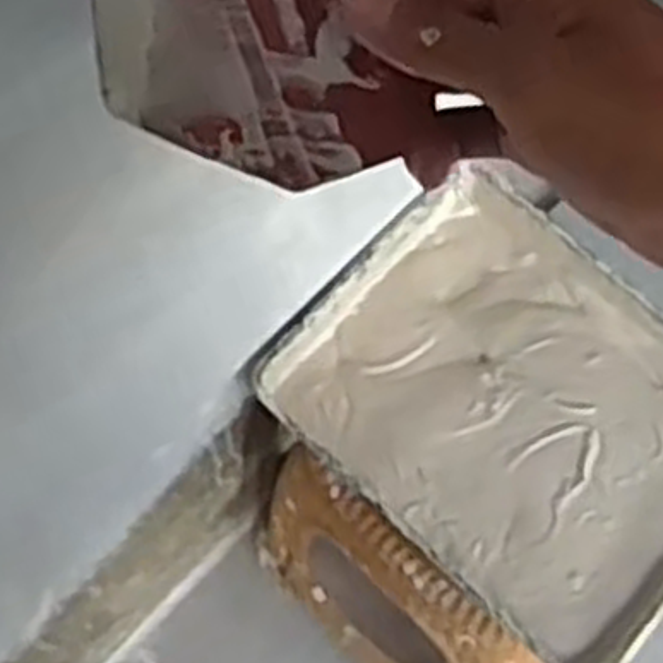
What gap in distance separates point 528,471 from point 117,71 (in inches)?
27.88

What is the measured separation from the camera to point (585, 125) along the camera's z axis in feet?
1.068

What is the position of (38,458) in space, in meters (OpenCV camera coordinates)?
(-0.187, 0.080, 0.831)

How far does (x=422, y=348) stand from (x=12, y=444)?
0.397m

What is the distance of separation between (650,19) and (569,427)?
0.715 m

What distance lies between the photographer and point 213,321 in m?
0.899

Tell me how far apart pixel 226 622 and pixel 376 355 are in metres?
0.522

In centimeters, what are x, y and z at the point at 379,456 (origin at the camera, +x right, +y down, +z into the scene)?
(3.9, 9.9, 102.7)

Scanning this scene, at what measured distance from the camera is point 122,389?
0.842 metres

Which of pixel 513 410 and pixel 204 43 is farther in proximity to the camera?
pixel 513 410

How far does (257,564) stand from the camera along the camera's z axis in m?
1.471

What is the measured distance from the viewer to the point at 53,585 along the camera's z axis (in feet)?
3.404

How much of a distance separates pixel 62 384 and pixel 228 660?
30.64 inches

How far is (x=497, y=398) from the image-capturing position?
1039 mm

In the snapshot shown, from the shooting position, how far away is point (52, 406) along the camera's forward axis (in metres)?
0.771

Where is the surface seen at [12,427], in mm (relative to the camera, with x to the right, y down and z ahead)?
(-182, 54, 743)

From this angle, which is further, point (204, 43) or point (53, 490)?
point (53, 490)

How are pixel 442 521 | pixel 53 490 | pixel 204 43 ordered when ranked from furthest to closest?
pixel 442 521 → pixel 53 490 → pixel 204 43

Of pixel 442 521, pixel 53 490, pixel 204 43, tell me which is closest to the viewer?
pixel 204 43

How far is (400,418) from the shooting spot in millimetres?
1041

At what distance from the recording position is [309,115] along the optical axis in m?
0.370

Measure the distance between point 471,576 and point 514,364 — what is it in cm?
17.5
